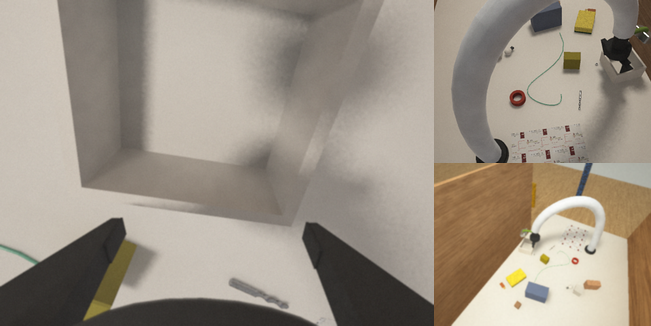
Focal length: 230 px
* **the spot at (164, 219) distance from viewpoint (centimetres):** 18
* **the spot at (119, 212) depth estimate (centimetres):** 18
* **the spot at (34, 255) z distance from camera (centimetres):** 20
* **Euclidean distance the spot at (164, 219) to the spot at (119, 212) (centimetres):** 4
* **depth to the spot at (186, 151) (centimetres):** 15
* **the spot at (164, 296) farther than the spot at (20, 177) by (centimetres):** 6
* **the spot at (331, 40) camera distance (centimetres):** 9
